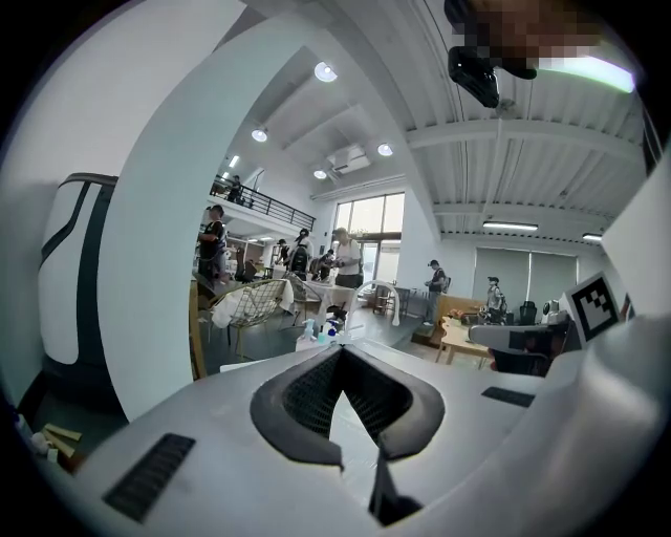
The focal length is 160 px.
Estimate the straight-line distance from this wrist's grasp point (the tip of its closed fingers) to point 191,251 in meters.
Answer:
0.353

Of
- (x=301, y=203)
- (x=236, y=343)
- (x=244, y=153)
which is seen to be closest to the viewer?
(x=236, y=343)

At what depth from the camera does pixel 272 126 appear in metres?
4.126

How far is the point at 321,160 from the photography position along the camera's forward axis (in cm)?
570.7

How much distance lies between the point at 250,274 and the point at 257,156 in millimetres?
4358

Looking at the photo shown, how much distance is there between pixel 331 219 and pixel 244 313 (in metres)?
6.221

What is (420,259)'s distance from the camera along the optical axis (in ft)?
14.708

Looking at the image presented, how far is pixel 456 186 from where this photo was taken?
207.9 cm

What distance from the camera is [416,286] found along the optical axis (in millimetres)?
4407

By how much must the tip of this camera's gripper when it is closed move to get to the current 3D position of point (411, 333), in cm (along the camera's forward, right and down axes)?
(260.9, 136.8, 118.7)

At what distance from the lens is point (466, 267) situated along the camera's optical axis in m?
3.744

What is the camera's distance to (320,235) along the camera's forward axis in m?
6.729

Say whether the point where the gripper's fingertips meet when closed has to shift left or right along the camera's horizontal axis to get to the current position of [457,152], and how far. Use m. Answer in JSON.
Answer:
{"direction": "right", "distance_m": 1.502}

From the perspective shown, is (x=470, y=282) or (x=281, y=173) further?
(x=281, y=173)

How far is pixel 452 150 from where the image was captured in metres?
1.463

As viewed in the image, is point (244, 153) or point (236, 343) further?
point (244, 153)

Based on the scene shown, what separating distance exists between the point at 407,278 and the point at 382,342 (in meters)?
3.062

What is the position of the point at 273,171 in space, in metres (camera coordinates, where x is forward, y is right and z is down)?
(5.095, -2.416, -3.553)

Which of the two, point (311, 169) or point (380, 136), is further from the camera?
point (311, 169)

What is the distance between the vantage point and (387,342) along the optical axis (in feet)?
6.805

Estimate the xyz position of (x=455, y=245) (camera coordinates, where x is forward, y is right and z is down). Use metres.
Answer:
(3.960, 3.377, -0.623)

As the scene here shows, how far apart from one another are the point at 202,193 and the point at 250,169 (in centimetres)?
612.7

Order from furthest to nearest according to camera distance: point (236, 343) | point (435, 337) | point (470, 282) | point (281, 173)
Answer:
point (281, 173) → point (470, 282) → point (435, 337) → point (236, 343)

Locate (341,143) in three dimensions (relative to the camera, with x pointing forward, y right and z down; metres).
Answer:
(4.788, 0.095, -4.423)

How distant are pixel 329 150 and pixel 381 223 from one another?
341.9 centimetres

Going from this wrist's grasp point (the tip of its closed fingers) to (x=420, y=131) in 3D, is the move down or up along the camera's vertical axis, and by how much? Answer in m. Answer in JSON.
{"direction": "up", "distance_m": 1.522}

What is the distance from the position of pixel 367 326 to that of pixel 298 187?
5866 millimetres
